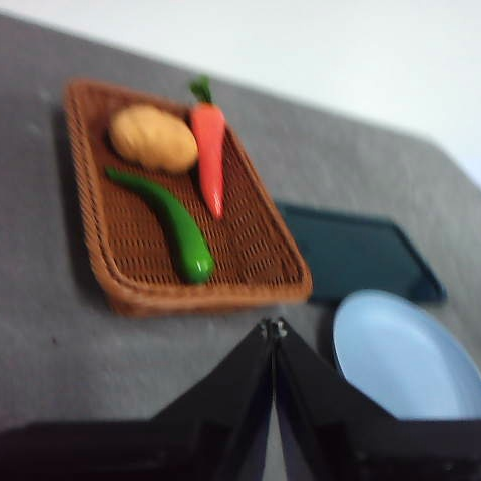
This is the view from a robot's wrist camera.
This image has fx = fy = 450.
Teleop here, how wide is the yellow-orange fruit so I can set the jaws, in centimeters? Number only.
6.4

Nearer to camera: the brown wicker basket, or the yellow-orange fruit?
brown wicker basket

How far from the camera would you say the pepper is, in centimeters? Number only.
43.0

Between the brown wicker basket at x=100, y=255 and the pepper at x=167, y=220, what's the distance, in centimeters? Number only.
11.3

